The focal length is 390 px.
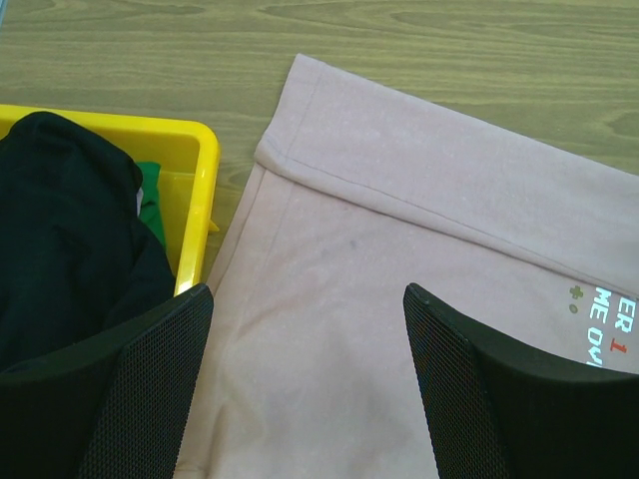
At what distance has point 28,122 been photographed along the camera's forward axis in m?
0.250

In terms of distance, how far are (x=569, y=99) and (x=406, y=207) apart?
0.615ft

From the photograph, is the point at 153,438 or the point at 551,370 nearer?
the point at 551,370

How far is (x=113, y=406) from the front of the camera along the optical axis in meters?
0.082

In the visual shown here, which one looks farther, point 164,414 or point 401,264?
point 401,264

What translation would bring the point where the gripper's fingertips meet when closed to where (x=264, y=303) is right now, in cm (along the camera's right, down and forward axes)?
(-3.8, 2.7, 15.0)

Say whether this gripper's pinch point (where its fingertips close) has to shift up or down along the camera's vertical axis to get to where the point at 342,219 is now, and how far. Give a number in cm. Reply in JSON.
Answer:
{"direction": "up", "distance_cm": 3.9}

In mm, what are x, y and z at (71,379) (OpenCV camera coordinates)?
(-44, 24, 68)

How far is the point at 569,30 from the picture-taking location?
1.198 ft

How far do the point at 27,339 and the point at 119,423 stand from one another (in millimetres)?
166

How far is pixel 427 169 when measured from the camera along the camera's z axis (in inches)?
12.82

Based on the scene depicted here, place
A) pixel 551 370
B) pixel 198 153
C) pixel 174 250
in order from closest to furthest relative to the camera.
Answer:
pixel 551 370 → pixel 198 153 → pixel 174 250

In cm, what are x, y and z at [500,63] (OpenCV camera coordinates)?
(16.4, -16.6, 35.5)

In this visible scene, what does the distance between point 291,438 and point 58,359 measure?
9.15 inches

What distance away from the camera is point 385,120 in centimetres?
33.4

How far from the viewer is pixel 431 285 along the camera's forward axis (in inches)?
12.05

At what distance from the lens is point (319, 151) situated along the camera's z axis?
0.326 m

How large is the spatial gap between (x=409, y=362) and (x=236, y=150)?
22.0 cm

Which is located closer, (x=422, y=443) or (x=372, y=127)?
(x=422, y=443)

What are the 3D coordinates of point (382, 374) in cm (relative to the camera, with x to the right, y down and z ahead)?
(4.5, 9.7, 29.0)

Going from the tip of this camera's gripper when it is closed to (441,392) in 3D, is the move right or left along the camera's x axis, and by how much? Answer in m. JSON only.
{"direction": "right", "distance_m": 0.039}

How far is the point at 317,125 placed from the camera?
33.1 cm

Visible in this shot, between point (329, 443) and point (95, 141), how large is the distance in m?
0.256

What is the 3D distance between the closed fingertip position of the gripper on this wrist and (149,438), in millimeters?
70

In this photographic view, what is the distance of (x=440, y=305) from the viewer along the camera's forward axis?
0.117 metres

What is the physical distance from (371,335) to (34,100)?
347 millimetres

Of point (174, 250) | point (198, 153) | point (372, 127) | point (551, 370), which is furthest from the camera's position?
point (372, 127)
